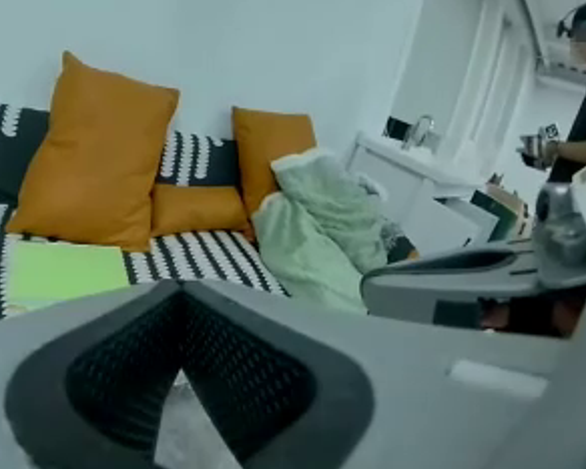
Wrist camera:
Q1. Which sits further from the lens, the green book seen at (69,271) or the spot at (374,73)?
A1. the spot at (374,73)

